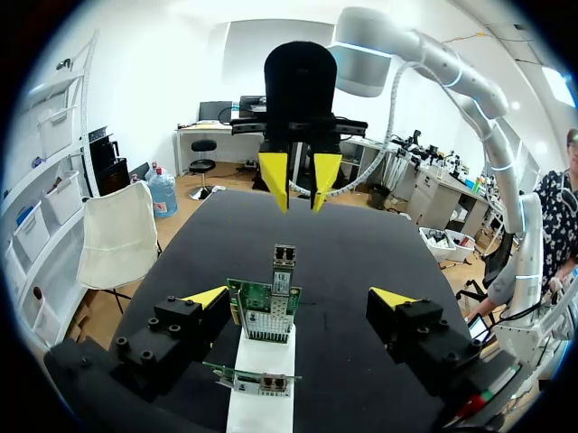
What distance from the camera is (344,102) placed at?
7.522 feet

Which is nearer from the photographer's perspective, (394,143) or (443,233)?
(443,233)

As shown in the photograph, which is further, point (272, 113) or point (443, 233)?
point (443, 233)

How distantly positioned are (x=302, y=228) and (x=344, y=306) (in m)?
0.231

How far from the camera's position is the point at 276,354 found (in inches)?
8.54

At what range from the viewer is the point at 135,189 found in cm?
77.5

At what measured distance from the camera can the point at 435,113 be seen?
2.058 meters

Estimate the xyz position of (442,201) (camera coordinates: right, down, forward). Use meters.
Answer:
(1.434, -0.191, 1.489)

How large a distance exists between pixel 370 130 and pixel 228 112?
217.4 centimetres

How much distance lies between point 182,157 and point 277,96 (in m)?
2.884

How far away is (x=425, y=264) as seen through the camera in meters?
0.412

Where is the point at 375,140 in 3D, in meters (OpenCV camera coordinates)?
(1.156, -1.205, 2.497)

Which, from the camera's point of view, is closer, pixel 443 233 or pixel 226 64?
pixel 443 233

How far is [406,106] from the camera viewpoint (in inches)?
84.82

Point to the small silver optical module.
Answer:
(284, 263)

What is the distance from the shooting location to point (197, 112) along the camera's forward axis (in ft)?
7.861

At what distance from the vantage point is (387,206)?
2.356 m

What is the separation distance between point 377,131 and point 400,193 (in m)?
1.006
